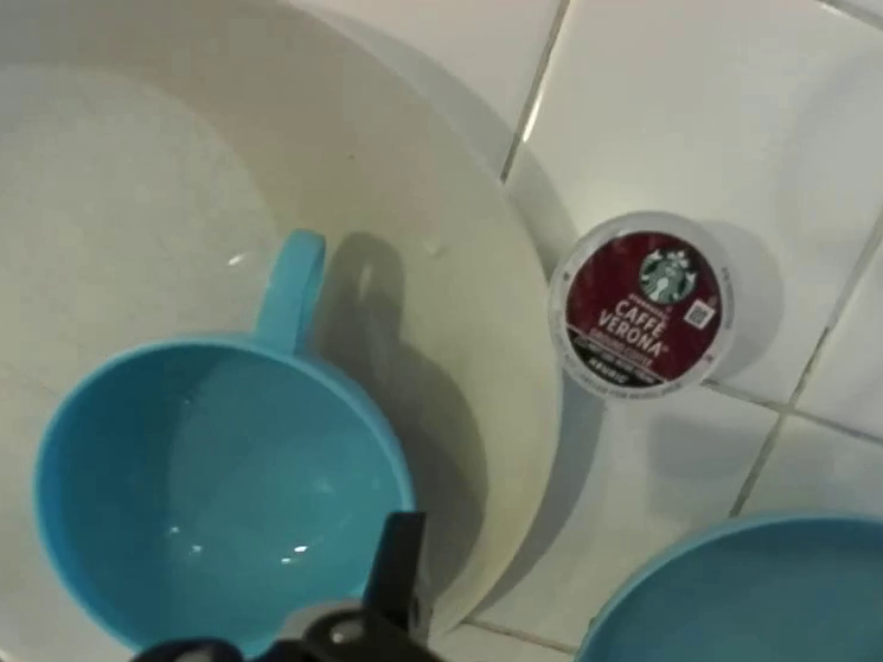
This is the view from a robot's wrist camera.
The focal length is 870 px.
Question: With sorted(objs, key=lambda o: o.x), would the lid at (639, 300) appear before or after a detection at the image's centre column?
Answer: After

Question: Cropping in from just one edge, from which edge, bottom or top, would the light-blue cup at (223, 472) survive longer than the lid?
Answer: Top

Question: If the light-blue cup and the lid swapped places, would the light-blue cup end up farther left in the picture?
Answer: No

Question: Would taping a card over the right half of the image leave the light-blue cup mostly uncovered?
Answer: Yes

